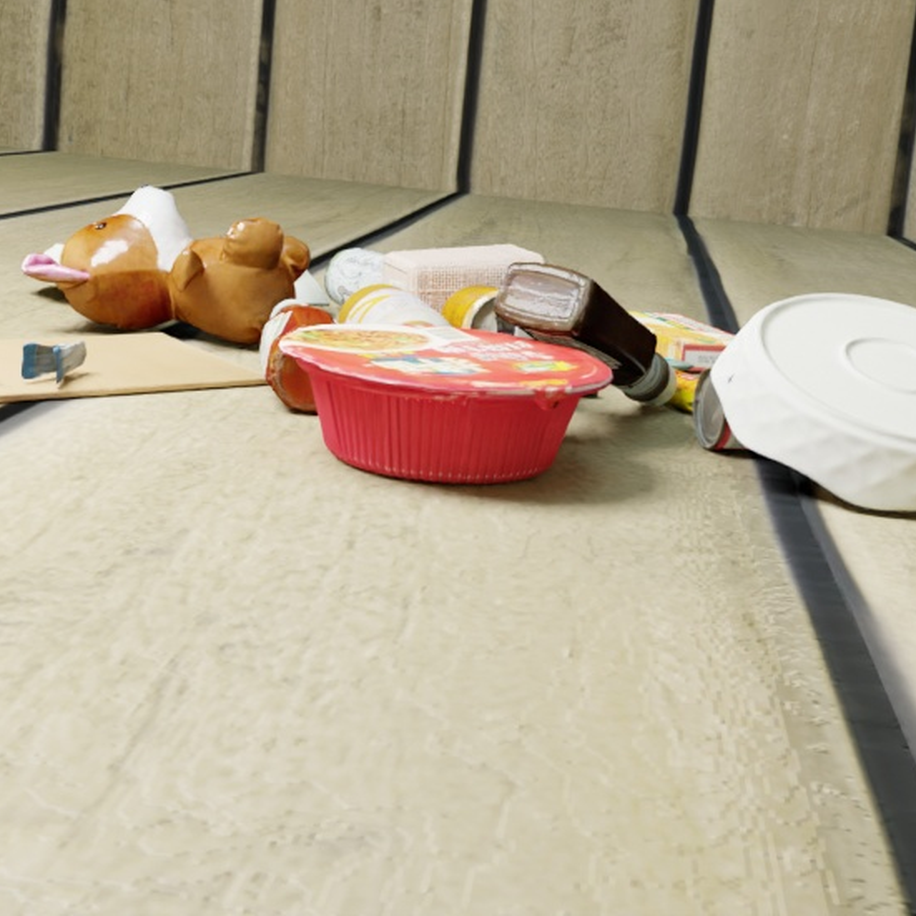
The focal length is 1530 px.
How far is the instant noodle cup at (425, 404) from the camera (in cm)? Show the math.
Endpoints: (281, 352), (610, 369)
Actual size ≈ 19.1 cm
Size in the image = sqrt((610 - 281)^2 + (369 - 352)^2) = 329 px
Distance = focal length * actual size / size in the image = 1530 * 19.1 / 329 = 88.8 cm
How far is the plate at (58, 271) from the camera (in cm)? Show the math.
Endpoints: (22, 264), (321, 285)
Actual size ≈ 26.5 cm
Size in the image = sqrt((321 - 22)^2 + (285 - 264)^2) = 300 px
Distance = focal length * actual size / size in the image = 1530 * 26.5 / 300 = 135.2 cm
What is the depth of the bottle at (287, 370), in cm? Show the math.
Endpoints: (309, 303), (286, 409)
Actual size ≈ 7.5 cm
Size in the image = sqrt((309 - 286)^2 + (409 - 303)^2) = 108 px
Distance = focal length * actual size / size in the image = 1530 * 7.5 / 108 = 106.2 cm
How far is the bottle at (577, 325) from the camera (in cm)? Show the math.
Endpoints: (502, 278), (675, 377)
Actual size ≈ 13.3 cm
Size in the image = sqrt((675 - 502)^2 + (377 - 278)^2) = 199 px
Distance = focal length * actual size / size in the image = 1530 * 13.3 / 199 = 102.3 cm
